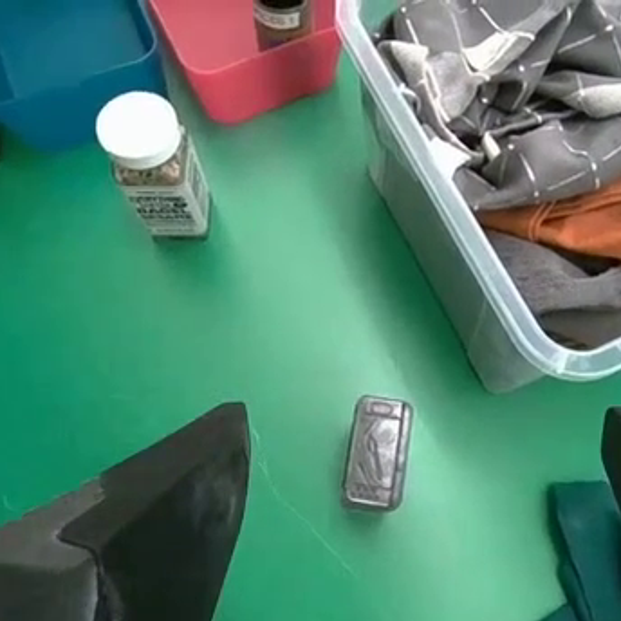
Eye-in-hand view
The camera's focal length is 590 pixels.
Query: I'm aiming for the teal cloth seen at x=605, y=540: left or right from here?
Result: For the teal cloth seen at x=605, y=540, it's right.
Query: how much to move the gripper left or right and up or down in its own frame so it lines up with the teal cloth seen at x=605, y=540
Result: Move 13.1 cm right and 19.2 cm down.
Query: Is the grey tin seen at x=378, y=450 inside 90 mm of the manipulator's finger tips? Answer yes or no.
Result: no
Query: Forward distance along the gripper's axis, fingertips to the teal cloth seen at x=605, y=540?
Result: About 19.4 cm along the axis.
